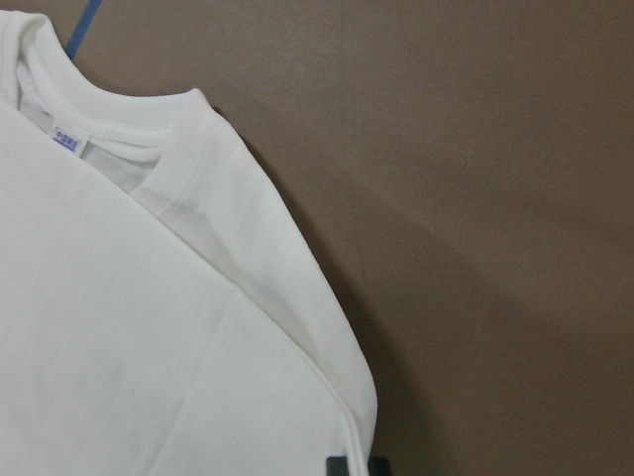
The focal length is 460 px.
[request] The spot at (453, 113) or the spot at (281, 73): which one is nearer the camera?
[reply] The spot at (453, 113).
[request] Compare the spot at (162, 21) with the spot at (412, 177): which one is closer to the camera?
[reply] The spot at (412, 177).
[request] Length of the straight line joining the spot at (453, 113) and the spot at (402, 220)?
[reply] Approx. 0.050 m.
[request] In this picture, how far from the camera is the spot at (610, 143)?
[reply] Approx. 0.171 m.
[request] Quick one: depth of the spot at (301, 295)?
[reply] Approx. 0.194 m.
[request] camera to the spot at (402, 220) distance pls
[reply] Approx. 0.199 m.
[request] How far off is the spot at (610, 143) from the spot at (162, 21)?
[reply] Approx. 0.234 m.
